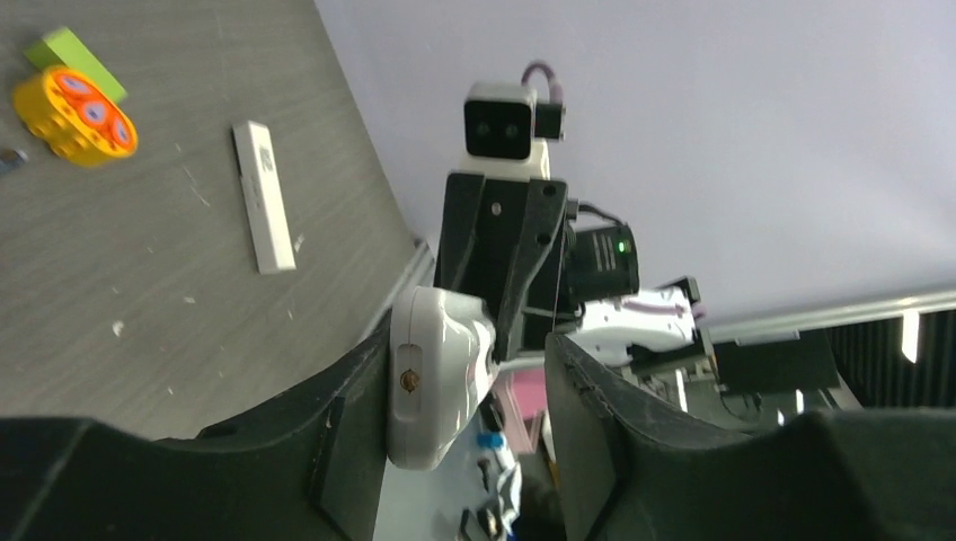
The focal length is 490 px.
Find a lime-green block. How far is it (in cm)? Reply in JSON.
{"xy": [58, 50], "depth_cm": 32.5}
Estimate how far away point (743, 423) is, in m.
1.001
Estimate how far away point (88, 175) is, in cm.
35.2
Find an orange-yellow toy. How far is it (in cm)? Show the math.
Location: (68, 113)
Edge pixels: (50, 145), (102, 93)
Apparent span = sqrt((102 - 50)^2 + (145 - 93)^2) = 74 px
Actual span ≈ 4.8 cm
Depth = focal length * actual span / apparent span = 490 * 4.8 / 74 = 31.8 cm
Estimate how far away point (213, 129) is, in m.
0.475
